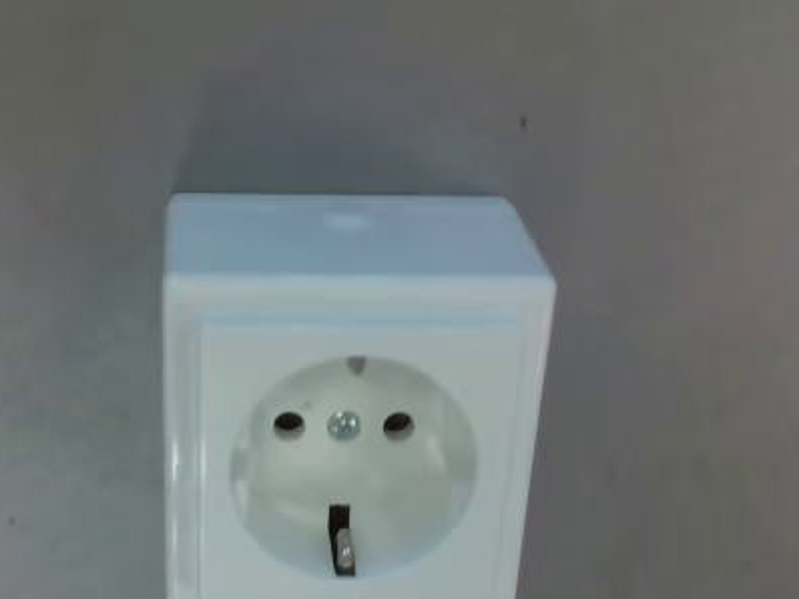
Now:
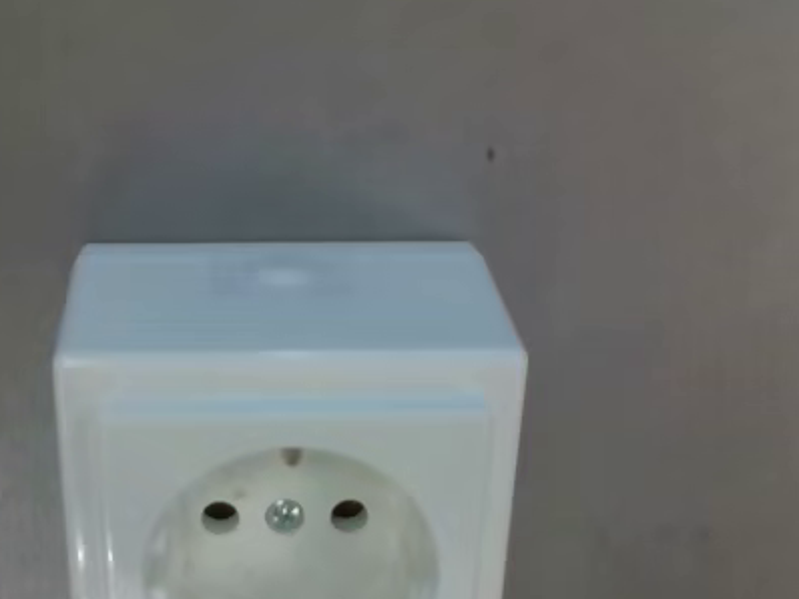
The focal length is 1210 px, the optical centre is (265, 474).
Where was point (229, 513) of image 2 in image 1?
[297, 423]
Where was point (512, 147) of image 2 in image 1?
[543, 116]
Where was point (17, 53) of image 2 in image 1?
[121, 26]
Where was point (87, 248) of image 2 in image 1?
[178, 196]
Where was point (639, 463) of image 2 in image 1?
[645, 399]
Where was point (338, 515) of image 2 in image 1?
[388, 427]
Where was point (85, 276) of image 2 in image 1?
[179, 218]
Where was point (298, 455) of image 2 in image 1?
[362, 364]
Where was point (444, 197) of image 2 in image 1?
[483, 159]
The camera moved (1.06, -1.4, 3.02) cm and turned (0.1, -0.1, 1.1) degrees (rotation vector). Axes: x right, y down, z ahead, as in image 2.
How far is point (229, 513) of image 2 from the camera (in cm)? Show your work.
Same point in image 1: (297, 423)
Lens distortion: small
With the camera's turn undone = (297, 423) rotated by (-0.1, 0.1, -1.1) degrees = (298, 424)
Parallax in y = 424 - 513 = -89 px
Pixels from centre = 424 - 474 = -50 px
Depth = (focal length × move down - pixels from centre × move ahead) / parallax = (1210 × (-1.4) - (-50) × 3.02) / (-89) = (-1694 - (-151)) / (-89) = -1543 / (-89) = 17.3 cm
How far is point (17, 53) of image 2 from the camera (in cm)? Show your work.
Same point in image 1: (121, 26)
Lens distortion: small
With the camera's turn undone = (121, 26) rotated by (-0.1, 0.1, -1.1) degrees = (115, 31)
Parallax in x = 115 - 17 = 98 px
Pixels from centre = 115 - 265 = -150 px
Depth = (focal length × move right - pixels from centre × move ahead) / parallax = (1210 × 1.06 - (-150) × 3.02) / 98 = (1282.6 - (-453)) / 98 = 1735.6 / 98 = 17.7 cm
